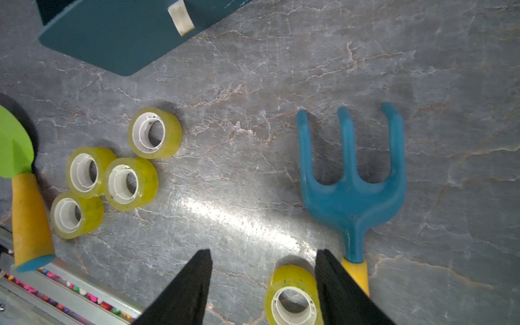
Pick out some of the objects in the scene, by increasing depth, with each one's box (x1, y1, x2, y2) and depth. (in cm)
- blue toy garden fork: [297, 103, 407, 295]; 13.1 cm
- yellow tape roll: [264, 265, 323, 325]; 14.7 cm
- dark teal box: [37, 0, 251, 76]; 15.0 cm
- yellow tape roll: [128, 107, 182, 159]; 17.3 cm
- yellow tape roll: [103, 158, 158, 211]; 17.9 cm
- yellow tape roll: [66, 147, 116, 198]; 18.8 cm
- yellow tape roll: [50, 192, 103, 239]; 19.3 cm

